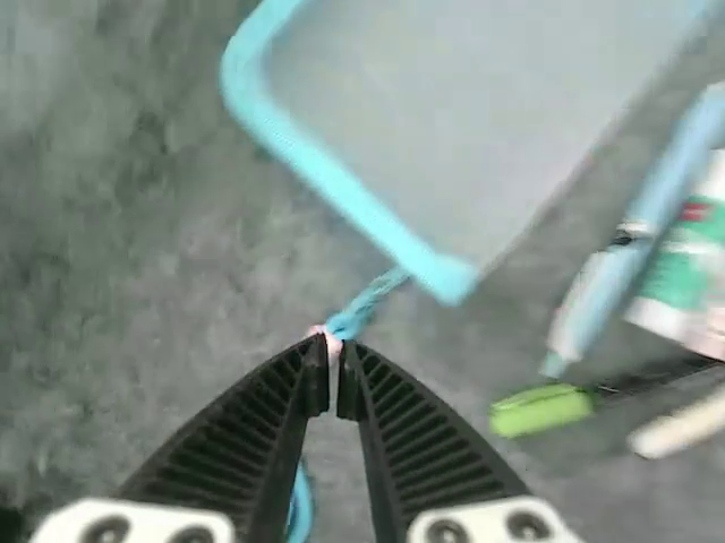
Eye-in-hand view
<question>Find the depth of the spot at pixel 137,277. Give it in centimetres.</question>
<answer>20.5 cm</answer>
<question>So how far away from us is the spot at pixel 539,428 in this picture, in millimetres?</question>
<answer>229 mm</answer>
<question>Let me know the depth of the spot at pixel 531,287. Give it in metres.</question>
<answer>0.220 m</answer>
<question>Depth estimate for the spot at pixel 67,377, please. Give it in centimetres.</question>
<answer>20.8 cm</answer>
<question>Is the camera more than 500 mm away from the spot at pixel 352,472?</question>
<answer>No</answer>
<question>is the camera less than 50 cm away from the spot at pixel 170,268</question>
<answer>Yes</answer>
